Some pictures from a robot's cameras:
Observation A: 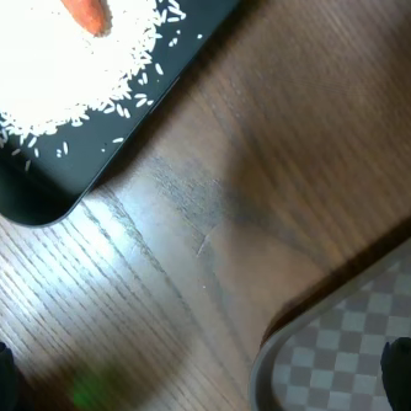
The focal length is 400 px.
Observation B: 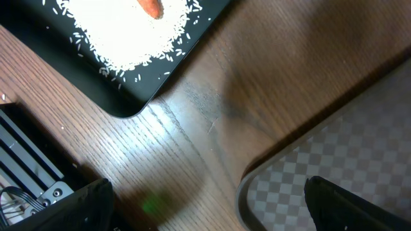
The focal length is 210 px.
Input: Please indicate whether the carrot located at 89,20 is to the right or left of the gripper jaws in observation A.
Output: Left.
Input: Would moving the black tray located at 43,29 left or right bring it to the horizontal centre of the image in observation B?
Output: Right.
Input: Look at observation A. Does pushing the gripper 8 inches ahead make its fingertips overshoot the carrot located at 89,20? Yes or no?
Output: Yes.
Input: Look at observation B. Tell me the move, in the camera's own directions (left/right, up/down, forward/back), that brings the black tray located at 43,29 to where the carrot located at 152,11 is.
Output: Right: 4.8 inches / up: 0.3 inches / back: 0.8 inches.
